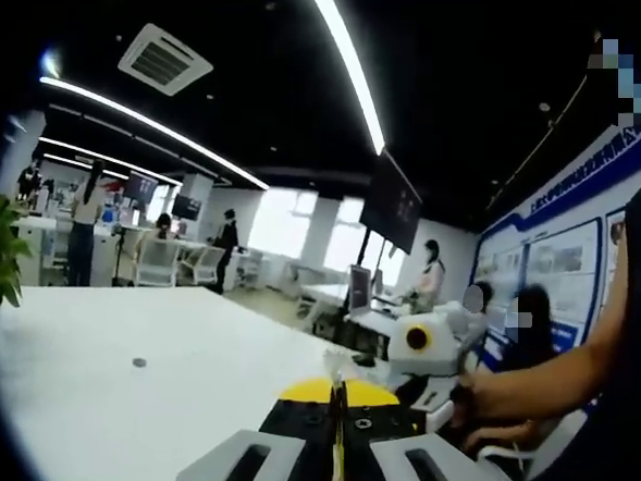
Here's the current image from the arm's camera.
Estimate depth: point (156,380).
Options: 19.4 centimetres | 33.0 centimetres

33.0 centimetres

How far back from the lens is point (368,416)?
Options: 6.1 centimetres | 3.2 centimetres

6.1 centimetres

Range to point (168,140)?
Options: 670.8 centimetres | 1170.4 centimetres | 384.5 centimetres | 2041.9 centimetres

384.5 centimetres

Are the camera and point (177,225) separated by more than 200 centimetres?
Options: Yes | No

Yes

